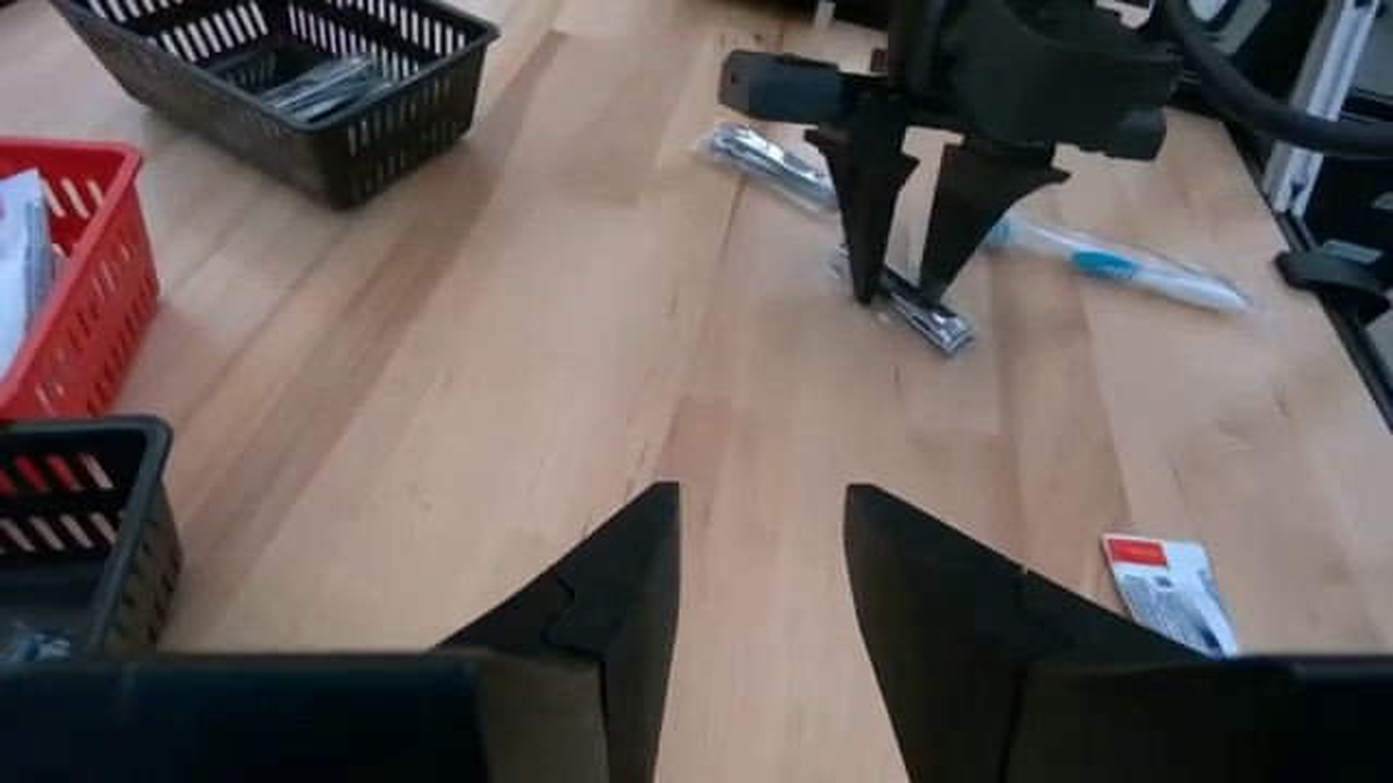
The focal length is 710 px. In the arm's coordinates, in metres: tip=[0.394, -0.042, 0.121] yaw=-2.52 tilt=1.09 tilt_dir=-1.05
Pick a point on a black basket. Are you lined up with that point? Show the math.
Black basket: at (284, 33)
Spot straight below the gripper: (659, 752)
Gap right in the image: about -0.219 m
Gap up in the image: about 0.331 m
Image right, in the arm's axes = (cos(yaw), sin(yaw)) = (cos(-2.52), sin(-2.52)) = (-0.813, -0.582)
Image up, in the arm's axes = (-sin(yaw), cos(yaw)) = (0.582, -0.813)
Move = gap right * image right + gap up * image up = -0.219 * (-0.813, -0.582) + 0.331 * (0.582, -0.813) = (0.371, -0.142) m
Goal = tip + move = (0.394, -0.042) + (0.371, -0.142) = (0.765, -0.184) m
Distance to move = sqrt(0.371^2 + (-0.142)^2) = 0.397 m
Lined up (within 0.02 m)? 0.397 >= 0.02, so no
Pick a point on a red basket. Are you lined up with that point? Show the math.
Red basket: at (66, 377)
Spot straight below the gripper: (659, 752)
Gap right in the image: about -0.180 m
Gap up in the image: about 0.077 m
Image right, in the arm's axes = (cos(yaw), sin(yaw)) = (cos(-2.52), sin(-2.52)) = (-0.813, -0.582)
Image up, in the arm's axes = (-sin(yaw), cos(yaw)) = (0.582, -0.813)
Move = gap right * image right + gap up * image up = -0.180 * (-0.813, -0.582) + 0.077 * (0.582, -0.813) = (0.191, 0.042) m
Goal = tip + move = (0.394, -0.042) + (0.191, 0.042) = (0.585, 0.000) m
Distance to move = sqrt(0.191^2 + 0.042^2) = 0.196 m
Lined up (within 0.02 m)? 0.196 >= 0.02, so no
